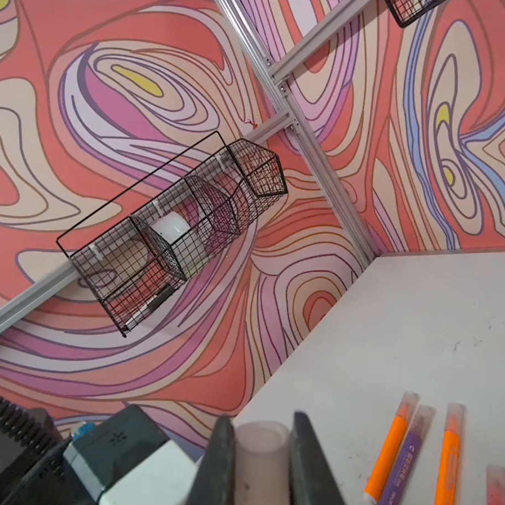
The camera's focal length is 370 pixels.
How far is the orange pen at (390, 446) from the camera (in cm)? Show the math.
Actual size ≈ 13.4 cm
Edges: (369, 502), (412, 392)
Size in pixels = √((412 − 369)² + (502 − 392)²) = 118 px
Distance = focal length × actual size / size in pixels = 370 × 13.4 / 118 = 42.0 cm
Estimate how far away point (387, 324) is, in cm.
63.7
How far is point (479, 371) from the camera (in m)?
0.45
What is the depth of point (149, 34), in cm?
74.4
